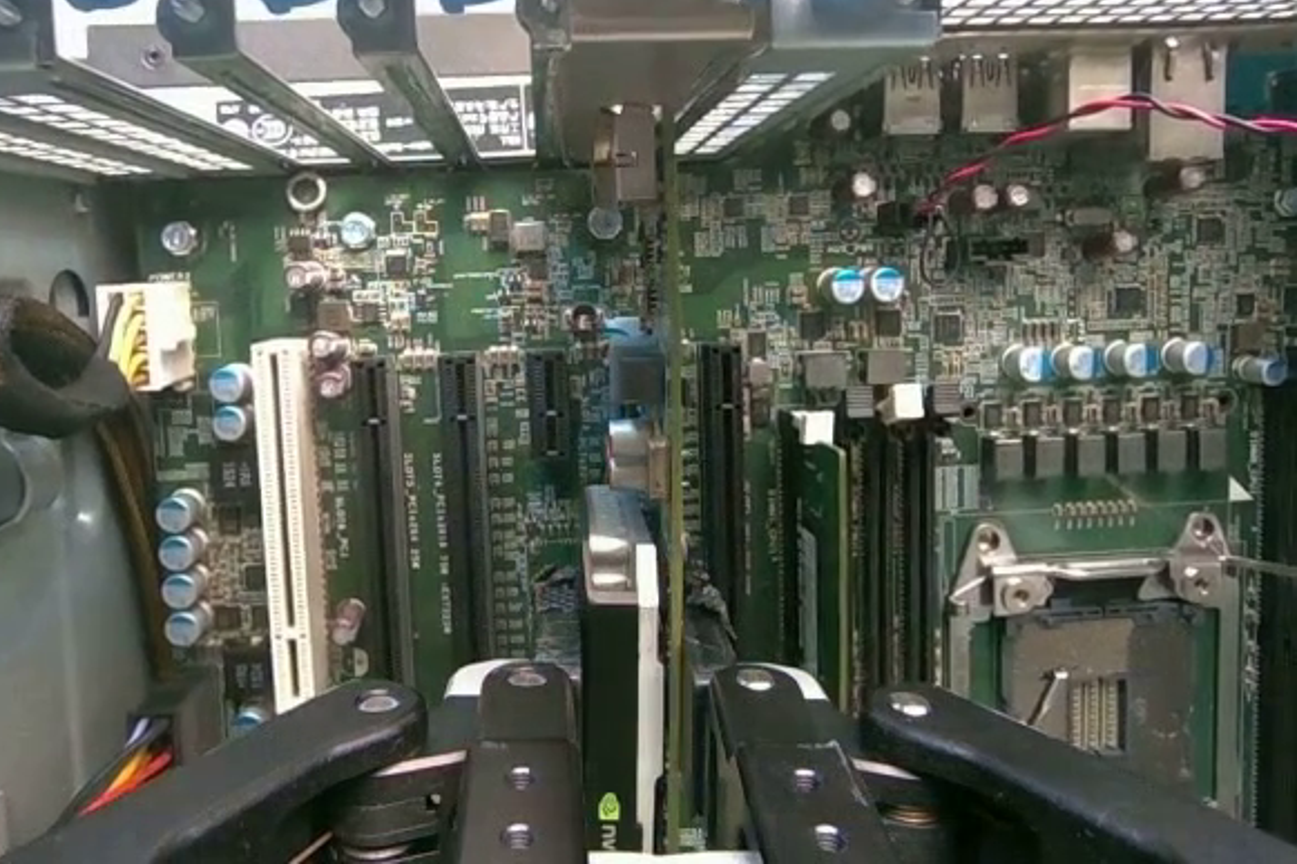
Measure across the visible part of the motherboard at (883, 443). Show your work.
Actual span ≈ 26.7 cm
Opposite edges: (192, 384), (1262, 476)
Span in pixels = √((1262 - 192)² + (476 - 384)²) = 1074 px
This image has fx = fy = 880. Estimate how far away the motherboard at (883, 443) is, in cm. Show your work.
Depth = focal length × actual span / span in pixels = 880 × 26.7 / 1074 = 21.9 cm
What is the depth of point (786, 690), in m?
0.107
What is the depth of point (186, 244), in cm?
20.5
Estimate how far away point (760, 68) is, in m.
0.112
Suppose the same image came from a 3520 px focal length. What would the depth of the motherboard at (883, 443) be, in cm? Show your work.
Depth = focal length × actual span / span in pixels = 3520 × 26.7 / 1074 = 87.5 cm
